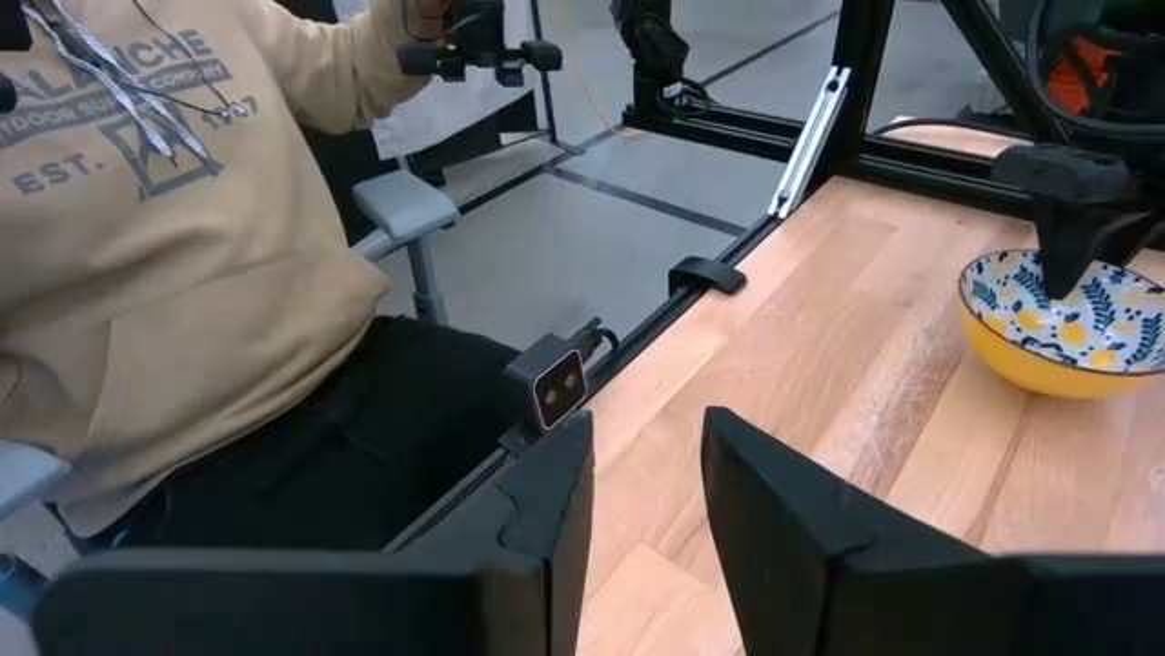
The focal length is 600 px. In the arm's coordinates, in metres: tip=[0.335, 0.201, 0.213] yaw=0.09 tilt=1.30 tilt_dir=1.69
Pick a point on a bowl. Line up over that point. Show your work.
Bowl: pixel (1074, 347)
Going straight down, the gripper lands: below the image
Error right in the image ≈ 0.295 m
Error up in the image ≈ 0.234 m
Image right, in the arm's axes = (cos(yaw), sin(yaw)) = (cos(0.09), sin(0.09)) = (0.996, 0.090)
Image up, in the arm's axes = (-sin(yaw), cos(yaw)) = (-0.090, 0.996)
Move = error right * image right + error up * image up = 0.295 * (0.996, 0.090) + 0.234 * (-0.090, 0.996) = (0.273, 0.260) m
New position = tip + move = (0.335, 0.201) + (0.273, 0.260) = (0.608, 0.461) m
Length of the move = sqrt(0.273^2 + 0.260^2) = 0.377 m
Lined up to begin with (within 0.02 m)? 0.377 >= 0.02, so no
